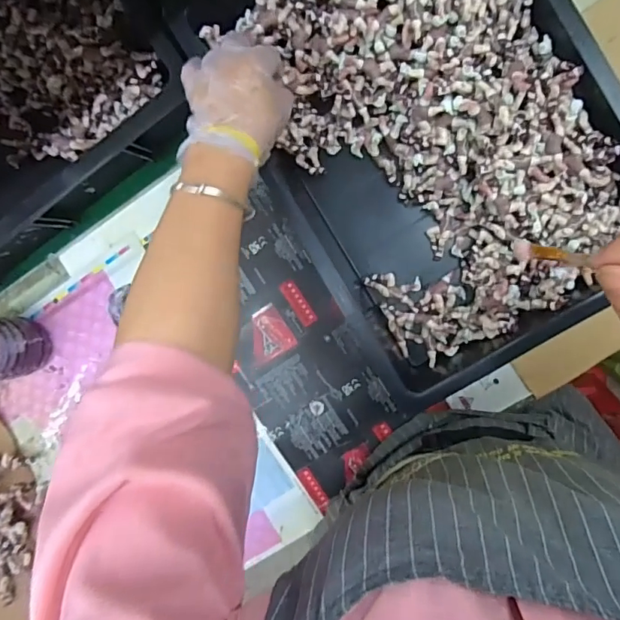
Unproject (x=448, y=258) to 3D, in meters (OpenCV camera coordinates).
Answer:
(0.155, -0.057, 0.499)

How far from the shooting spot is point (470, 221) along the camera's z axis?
0.478 m

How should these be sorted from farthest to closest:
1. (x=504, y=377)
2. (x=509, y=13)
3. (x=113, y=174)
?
(x=113, y=174) > (x=504, y=377) > (x=509, y=13)

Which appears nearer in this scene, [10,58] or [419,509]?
[419,509]

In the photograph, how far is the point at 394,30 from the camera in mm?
440

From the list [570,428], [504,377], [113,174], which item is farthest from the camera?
[113,174]

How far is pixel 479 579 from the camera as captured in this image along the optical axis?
205 millimetres

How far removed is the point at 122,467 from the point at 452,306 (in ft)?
1.165

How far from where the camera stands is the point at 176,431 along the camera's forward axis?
273 mm

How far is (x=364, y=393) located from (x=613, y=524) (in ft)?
1.101

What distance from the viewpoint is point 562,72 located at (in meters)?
0.394

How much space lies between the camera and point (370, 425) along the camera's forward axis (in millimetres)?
550

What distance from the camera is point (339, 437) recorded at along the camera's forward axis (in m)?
0.559

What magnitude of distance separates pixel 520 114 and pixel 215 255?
30.9 centimetres

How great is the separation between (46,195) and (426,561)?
491 mm

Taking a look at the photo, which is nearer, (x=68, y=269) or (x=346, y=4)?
(x=346, y=4)

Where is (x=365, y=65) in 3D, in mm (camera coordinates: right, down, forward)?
(58, -237, 447)

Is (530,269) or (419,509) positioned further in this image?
(530,269)

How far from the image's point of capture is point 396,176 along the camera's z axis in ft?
1.626

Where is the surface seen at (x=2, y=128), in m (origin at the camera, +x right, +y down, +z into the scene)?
(-0.349, -0.214, 0.604)

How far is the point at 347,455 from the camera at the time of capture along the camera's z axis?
558mm

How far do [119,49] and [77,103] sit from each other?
7.7cm

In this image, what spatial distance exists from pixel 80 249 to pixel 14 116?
169mm
